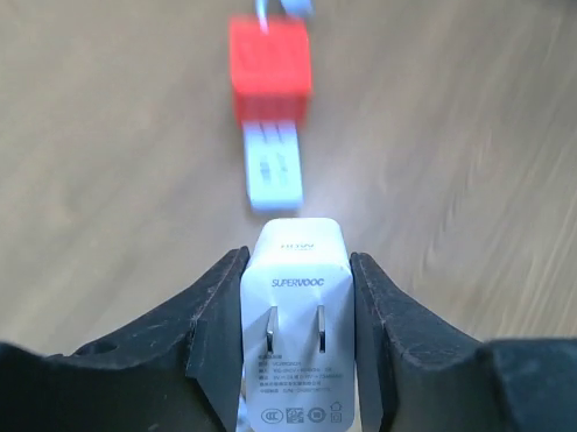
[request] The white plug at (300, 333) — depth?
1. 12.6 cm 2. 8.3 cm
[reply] 1
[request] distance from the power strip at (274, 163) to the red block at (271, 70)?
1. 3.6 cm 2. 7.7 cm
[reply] 2
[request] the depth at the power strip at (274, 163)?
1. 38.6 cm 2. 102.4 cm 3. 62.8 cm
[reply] 1
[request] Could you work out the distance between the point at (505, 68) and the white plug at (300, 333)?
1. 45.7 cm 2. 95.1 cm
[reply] 1
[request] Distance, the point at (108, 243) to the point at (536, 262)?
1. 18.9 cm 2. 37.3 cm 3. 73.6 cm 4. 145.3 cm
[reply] 2
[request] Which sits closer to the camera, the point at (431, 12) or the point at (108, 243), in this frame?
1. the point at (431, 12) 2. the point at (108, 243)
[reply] 2
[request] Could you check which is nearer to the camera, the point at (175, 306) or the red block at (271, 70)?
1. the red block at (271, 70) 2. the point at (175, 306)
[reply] 2
